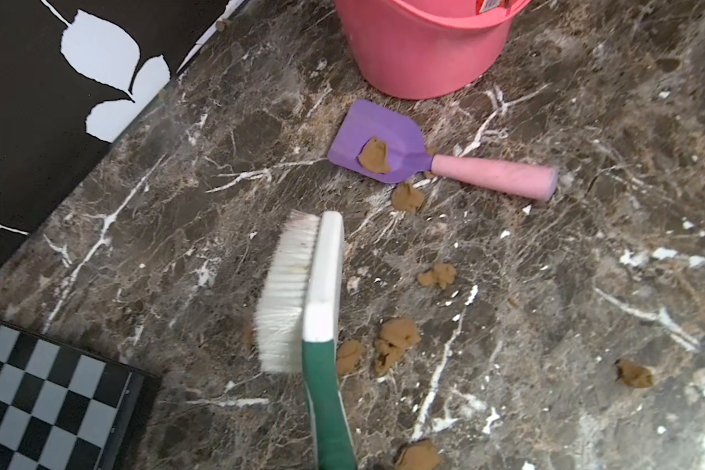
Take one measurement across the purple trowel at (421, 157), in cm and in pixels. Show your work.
Actual size ≈ 18.6 cm
Endpoints: (340, 128), (531, 198)
Apparent size = sqrt((531 - 340)^2 + (198 - 128)^2) = 203 px
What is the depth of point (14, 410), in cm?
37.4
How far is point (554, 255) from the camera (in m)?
0.310
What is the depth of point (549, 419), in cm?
27.6
